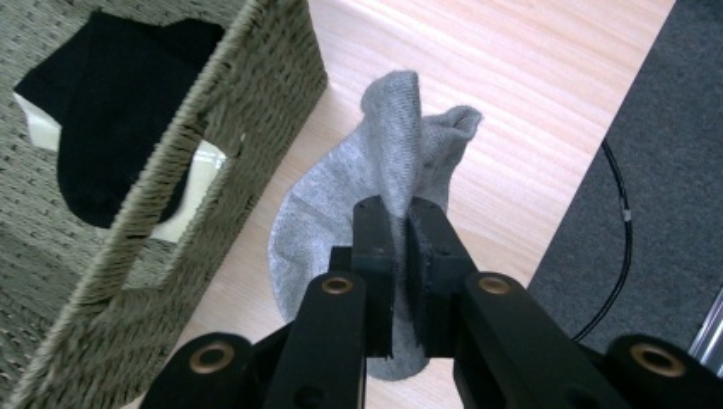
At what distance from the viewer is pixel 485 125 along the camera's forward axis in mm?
262

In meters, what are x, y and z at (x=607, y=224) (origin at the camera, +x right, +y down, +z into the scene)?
(0.623, 0.051, 0.929)

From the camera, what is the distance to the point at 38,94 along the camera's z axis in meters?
0.25

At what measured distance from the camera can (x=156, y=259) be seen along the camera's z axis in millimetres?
262

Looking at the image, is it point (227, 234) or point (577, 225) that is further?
point (577, 225)

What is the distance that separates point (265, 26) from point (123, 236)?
10.9 centimetres

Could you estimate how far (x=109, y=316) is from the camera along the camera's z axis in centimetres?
16.6

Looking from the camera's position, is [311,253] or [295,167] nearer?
[311,253]

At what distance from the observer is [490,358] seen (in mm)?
62

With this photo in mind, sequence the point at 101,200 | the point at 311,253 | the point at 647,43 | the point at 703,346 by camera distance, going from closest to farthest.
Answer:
the point at 311,253 < the point at 101,200 < the point at 647,43 < the point at 703,346

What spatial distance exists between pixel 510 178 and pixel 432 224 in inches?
7.22

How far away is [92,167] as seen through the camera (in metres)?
0.23

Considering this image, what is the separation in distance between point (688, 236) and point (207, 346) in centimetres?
120.0

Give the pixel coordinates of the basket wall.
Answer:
(212, 144)

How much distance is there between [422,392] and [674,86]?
3.705 feet

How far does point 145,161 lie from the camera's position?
239 millimetres

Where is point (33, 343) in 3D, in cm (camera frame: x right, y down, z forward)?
(-21.6, 9.2, 24.3)

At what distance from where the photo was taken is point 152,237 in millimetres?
264
